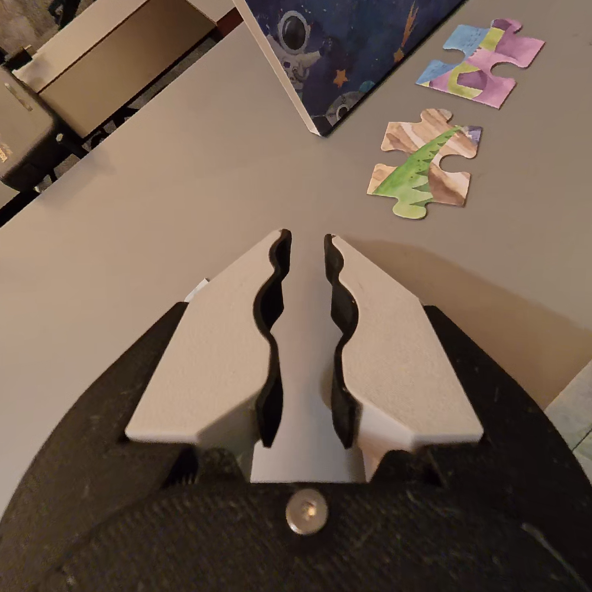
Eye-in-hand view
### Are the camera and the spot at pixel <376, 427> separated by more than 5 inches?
No

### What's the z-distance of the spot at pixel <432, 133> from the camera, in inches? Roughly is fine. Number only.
7

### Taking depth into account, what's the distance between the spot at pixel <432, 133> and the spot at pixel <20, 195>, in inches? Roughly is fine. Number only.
12

